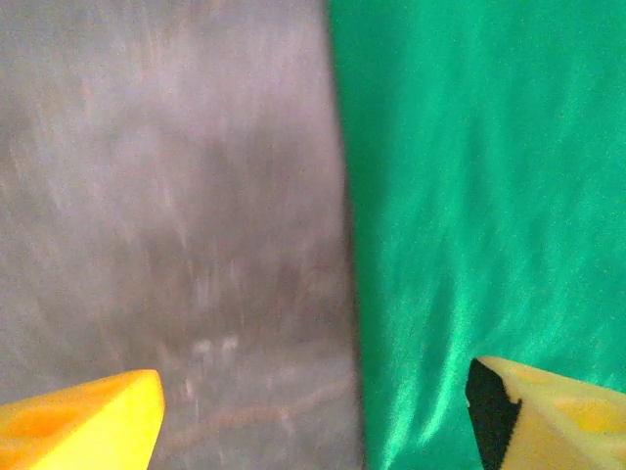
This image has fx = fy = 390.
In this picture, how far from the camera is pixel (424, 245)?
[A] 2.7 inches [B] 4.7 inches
[B] 4.7 inches
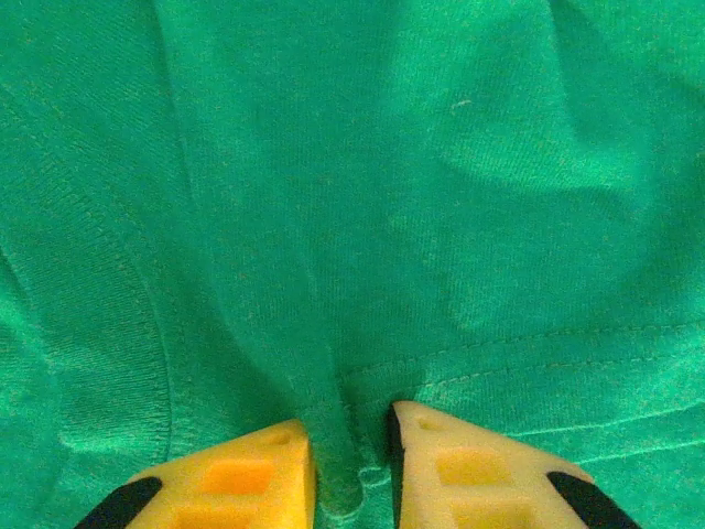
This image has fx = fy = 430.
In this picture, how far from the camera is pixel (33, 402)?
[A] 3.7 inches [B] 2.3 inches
[A] 3.7 inches
